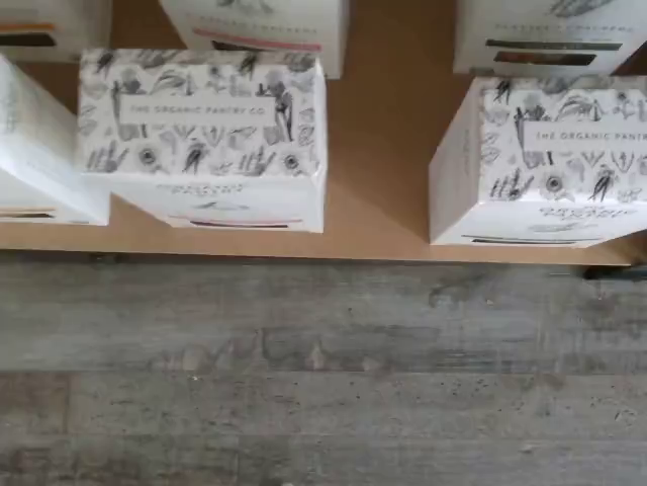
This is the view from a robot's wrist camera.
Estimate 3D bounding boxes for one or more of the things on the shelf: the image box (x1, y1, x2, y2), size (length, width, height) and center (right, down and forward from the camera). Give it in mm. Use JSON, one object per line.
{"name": "white patterned box", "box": [77, 50, 328, 233], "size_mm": [122, 70, 187], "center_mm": [-57, -50, 394]}

